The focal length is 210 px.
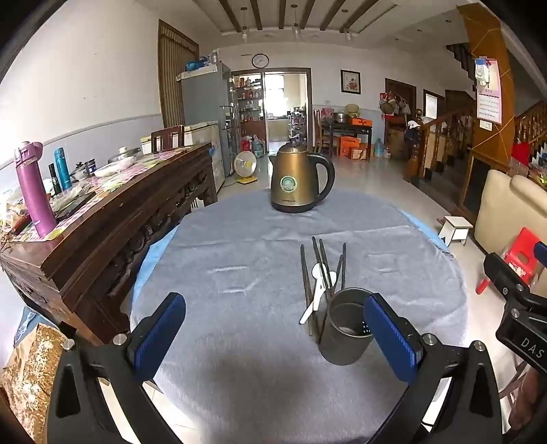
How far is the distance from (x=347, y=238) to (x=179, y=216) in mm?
575

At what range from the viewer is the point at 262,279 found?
1.400 ft

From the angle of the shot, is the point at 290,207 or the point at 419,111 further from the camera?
the point at 419,111

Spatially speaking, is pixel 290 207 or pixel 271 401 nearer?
pixel 271 401

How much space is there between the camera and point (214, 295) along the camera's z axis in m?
0.39

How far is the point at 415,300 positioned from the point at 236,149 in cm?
362.6

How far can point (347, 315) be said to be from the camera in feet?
0.90

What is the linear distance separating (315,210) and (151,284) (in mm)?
528

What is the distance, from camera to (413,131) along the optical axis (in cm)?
227.6

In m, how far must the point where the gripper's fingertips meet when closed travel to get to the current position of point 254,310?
0.25

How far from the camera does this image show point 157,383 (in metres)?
0.23

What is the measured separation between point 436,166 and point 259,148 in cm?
340.2

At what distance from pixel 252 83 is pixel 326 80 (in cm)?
162.3

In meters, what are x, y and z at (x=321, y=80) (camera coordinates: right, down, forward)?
(1.043, -3.354, 3.590)

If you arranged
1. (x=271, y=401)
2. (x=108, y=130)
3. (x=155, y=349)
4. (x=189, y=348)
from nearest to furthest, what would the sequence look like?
(x=155, y=349) → (x=271, y=401) → (x=189, y=348) → (x=108, y=130)

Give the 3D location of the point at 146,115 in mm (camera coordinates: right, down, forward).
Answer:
(-1369, -1286, 1684)

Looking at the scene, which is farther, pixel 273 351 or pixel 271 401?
pixel 273 351

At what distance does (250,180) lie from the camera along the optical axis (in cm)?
277.8

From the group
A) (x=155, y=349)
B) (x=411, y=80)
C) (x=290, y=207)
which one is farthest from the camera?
(x=411, y=80)

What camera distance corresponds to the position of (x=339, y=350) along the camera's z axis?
0.767ft

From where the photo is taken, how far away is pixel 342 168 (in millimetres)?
3264

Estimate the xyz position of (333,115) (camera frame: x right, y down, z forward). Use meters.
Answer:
(1.158, -2.283, 3.460)

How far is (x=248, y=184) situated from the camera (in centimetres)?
268.0

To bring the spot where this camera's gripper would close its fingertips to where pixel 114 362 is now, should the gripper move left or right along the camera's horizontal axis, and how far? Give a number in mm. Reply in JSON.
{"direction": "left", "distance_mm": 57}

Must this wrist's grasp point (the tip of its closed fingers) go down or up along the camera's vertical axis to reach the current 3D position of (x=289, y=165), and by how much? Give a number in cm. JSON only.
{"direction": "up", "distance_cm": 24.4}

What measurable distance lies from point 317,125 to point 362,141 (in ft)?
3.42

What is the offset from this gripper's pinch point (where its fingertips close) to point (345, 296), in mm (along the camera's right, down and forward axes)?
(98, 50, 135)
